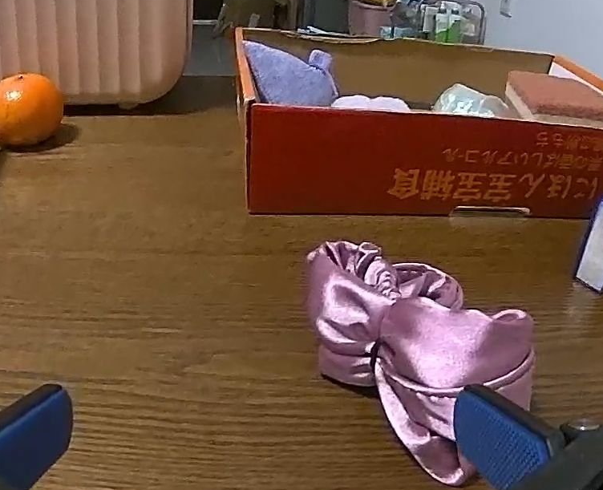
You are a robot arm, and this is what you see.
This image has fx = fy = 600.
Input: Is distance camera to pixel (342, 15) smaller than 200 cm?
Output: No
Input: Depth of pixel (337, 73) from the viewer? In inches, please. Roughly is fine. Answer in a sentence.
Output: The range from the camera to pixel (337, 73) is 22 in.
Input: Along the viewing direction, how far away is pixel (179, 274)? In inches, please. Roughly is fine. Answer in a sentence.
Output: Pixel (179, 274) has a depth from the camera of 12 in.
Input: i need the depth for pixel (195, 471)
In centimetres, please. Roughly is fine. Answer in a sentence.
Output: Pixel (195, 471) is at a depth of 20 cm.
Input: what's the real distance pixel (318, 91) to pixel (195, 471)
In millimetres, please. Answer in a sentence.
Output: The segment joining pixel (318, 91) and pixel (195, 471) has a length of 318 mm.
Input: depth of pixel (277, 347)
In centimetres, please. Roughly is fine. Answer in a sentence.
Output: The estimated depth of pixel (277, 347) from the camera is 26 cm.
